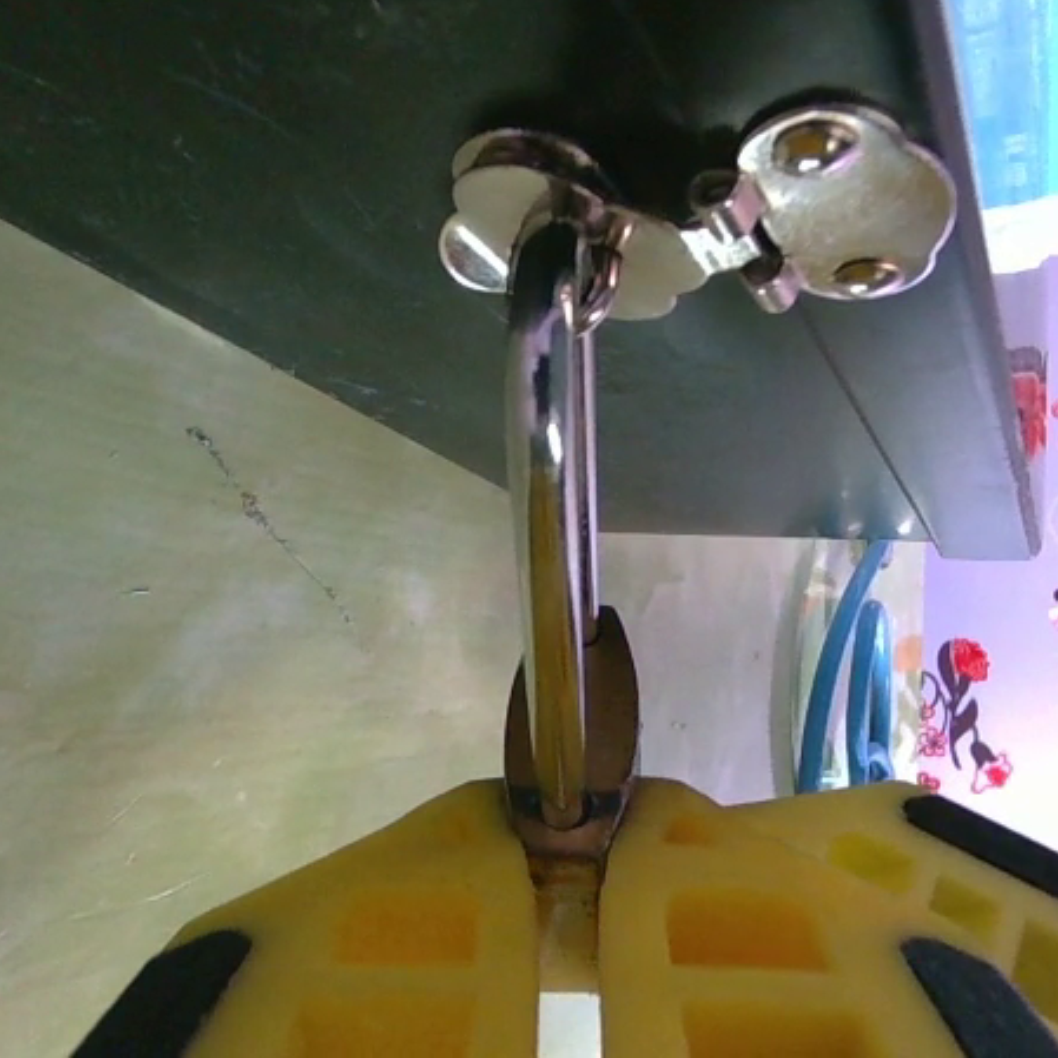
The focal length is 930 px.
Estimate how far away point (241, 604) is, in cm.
11.6
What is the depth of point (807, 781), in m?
0.332
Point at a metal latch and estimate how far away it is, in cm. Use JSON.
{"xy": [832, 208], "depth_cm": 6.4}
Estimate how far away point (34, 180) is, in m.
0.082
